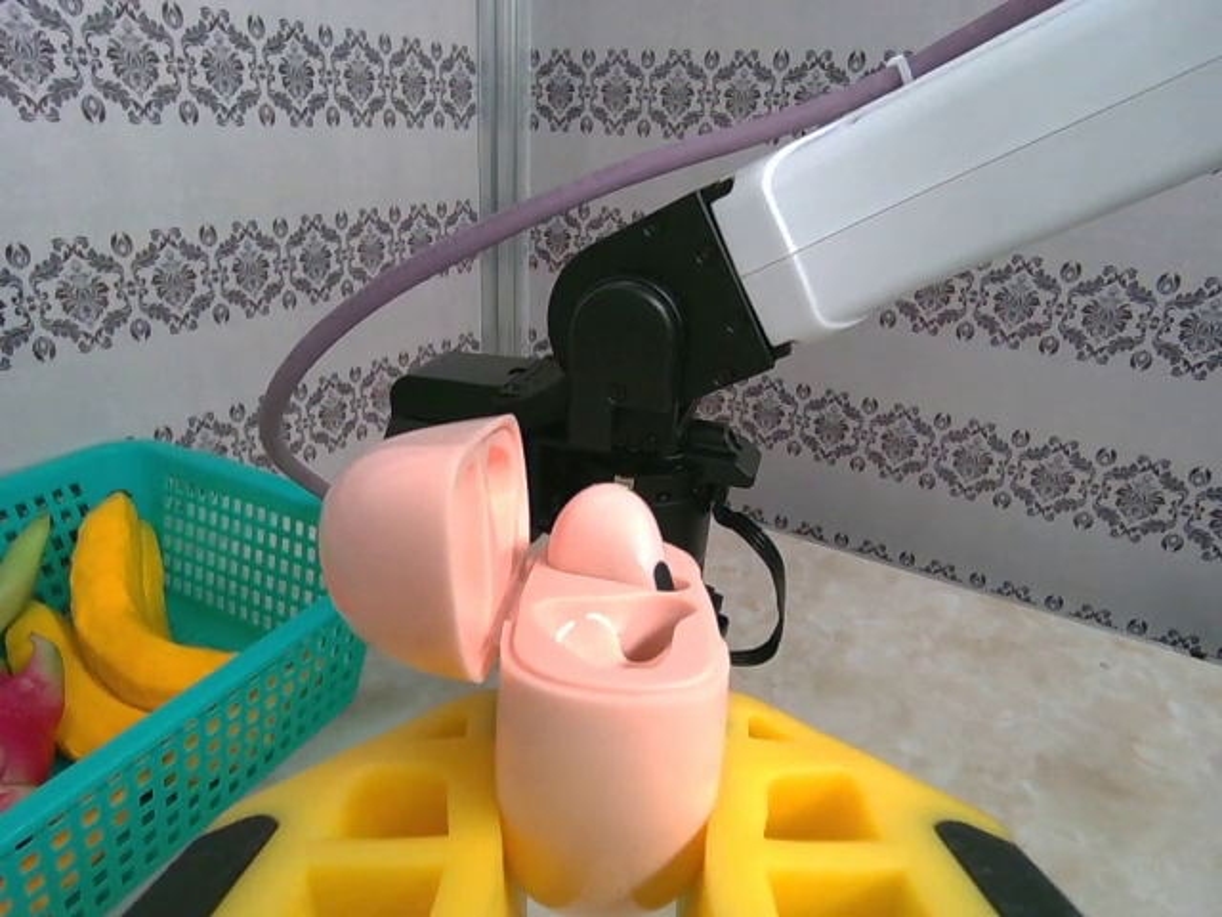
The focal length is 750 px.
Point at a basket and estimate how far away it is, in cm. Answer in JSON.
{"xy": [121, 810], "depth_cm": 29.2}
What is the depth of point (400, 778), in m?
0.07
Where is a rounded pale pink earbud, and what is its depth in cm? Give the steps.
Position in the image: (604, 533)
Opposite edges: (556, 521), (661, 542)
Size in the image = sqrt((661 - 556)^2 + (542 - 521)^2) = 107 px
Physical size ≈ 1.2 cm
Distance = focal length * physical size / size in the image = 750 * 1.2 / 107 = 8.4 cm
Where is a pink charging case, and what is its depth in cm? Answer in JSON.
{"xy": [613, 698], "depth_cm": 5.7}
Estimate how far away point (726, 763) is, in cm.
7.0
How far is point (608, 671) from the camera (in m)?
0.06
